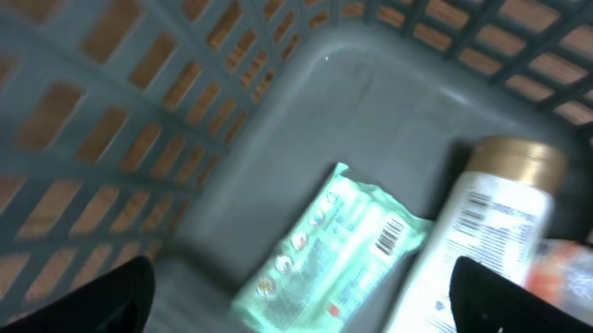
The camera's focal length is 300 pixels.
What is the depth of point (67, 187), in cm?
12.2
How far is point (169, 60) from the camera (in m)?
0.13
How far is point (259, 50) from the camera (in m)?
0.18
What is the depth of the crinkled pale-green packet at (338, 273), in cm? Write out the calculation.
Real size: about 6.7 cm
Endpoints: (287, 235), (368, 296)
Size in the image = sqrt((368 - 287)^2 + (296 - 235)^2) = 101 px
Distance from the camera = focal length * real size / size in the image = 300 * 6.7 / 101 = 19.9 cm
